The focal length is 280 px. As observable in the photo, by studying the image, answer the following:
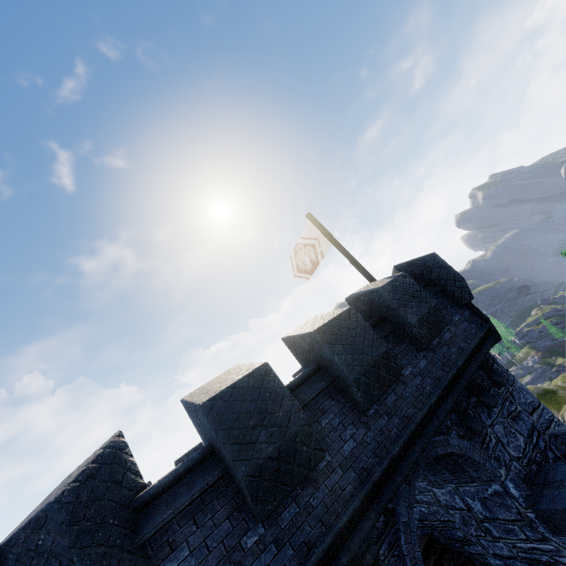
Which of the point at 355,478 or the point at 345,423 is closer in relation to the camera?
the point at 355,478

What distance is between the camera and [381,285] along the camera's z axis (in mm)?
7465

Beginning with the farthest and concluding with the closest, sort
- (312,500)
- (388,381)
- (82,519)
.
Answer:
1. (388,381)
2. (312,500)
3. (82,519)

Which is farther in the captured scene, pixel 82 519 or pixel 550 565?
pixel 550 565

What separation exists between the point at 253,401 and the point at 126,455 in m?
2.02

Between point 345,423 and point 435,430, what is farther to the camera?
point 435,430

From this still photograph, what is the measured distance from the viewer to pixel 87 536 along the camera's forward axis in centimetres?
324

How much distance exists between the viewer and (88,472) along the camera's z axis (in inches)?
146

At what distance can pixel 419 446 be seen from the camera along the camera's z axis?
5637 mm

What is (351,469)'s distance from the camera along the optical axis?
16.1 ft

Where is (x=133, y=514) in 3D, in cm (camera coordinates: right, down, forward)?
(-199, 308, 377)

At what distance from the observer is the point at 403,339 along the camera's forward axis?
23.4 ft

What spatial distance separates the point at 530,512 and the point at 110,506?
7905 mm

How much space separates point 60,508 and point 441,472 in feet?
26.2

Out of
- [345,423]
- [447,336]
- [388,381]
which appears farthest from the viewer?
[447,336]

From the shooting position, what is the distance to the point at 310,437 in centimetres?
462

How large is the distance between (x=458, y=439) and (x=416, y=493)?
6.22 metres

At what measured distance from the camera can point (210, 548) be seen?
149 inches

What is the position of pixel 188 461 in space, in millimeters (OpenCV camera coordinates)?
(-1431, 2708, 4301)

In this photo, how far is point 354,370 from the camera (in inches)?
218

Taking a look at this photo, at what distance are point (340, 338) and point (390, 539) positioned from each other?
138 inches

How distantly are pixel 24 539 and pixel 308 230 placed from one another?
1044cm

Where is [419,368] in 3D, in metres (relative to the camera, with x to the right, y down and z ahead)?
(3.25, 2.03, 6.73)
